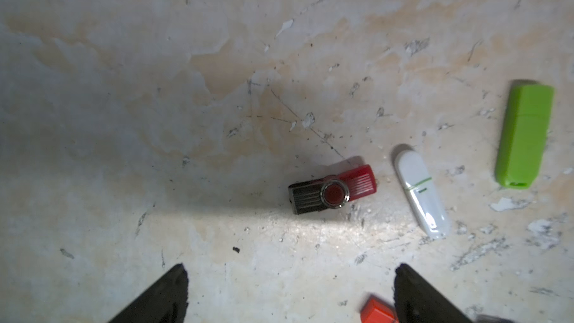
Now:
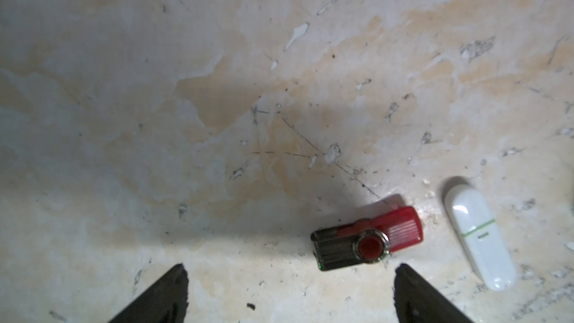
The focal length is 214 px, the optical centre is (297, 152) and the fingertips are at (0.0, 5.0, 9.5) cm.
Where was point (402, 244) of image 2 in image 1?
[360, 195]
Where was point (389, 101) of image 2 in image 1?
[352, 81]
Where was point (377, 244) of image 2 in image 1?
[340, 192]
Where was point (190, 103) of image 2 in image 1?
[200, 73]
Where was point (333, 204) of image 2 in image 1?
[308, 162]
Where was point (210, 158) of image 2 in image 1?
[212, 119]
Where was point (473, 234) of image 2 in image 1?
[415, 188]
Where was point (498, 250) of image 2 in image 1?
[434, 203]
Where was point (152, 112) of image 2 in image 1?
[169, 79]
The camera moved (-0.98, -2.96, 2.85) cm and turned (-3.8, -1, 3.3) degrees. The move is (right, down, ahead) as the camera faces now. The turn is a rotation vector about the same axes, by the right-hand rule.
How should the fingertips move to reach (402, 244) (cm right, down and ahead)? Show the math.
Same point in image 1: (360, 195)
Lens distortion: small
Corrected for the turn = (360, 195) rotated by (3.8, 1, -3.3) degrees = (365, 177)
Disparity in y = 177 - 244 = -67 px
Pixels from centre = 177 - 152 = 25 px
Depth = (focal length * move down - pixels from centre * move ahead) / disparity = (214 * (-2.96) - 25 * 2.85) / (-67) = (-633.44 - 71.25) / (-67) = -704.69 / (-67) = 10.5 cm
Right of the camera ≈ 5.2 cm
Down from the camera ≈ 4.2 cm
Offset = (right, down, depth) - fingertips = (5.2, 4.2, 10.5) - (0.0, 5.0, 9.5) = (5.2, -0.8, 1.0) cm
Is that point where the fingertips would close? no
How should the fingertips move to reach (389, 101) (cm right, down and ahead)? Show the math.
Same point in image 1: (352, 81)
Lens distortion: small, but non-square pixels can throw off triangulation
Depth by eye ≈ 10.3 cm
Right of the camera ≈ 4.4 cm
Down from the camera ≈ -2.3 cm
Offset = (right, down, depth) - fingertips = (4.4, -2.3, 10.3) - (0.0, 5.0, 9.5) = (4.4, -7.3, 0.8) cm
Is that point where the fingertips would close? no
